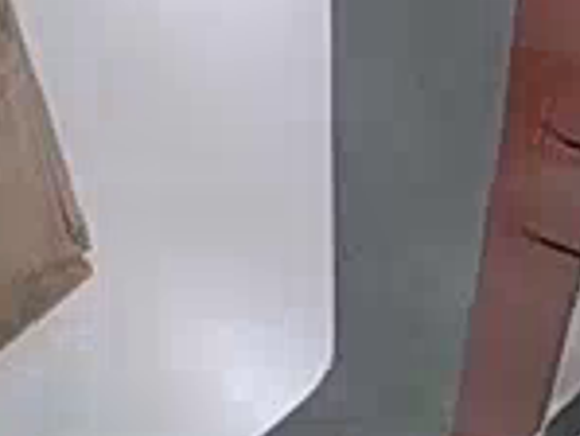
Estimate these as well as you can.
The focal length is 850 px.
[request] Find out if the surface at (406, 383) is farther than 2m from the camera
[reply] Yes.
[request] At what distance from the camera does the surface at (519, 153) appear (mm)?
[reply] About 3079mm.
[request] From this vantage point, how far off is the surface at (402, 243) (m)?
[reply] About 2.749m.
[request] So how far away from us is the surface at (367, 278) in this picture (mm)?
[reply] About 2680mm.
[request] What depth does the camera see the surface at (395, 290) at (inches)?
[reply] About 113.5in.
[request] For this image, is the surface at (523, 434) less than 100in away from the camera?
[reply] No.
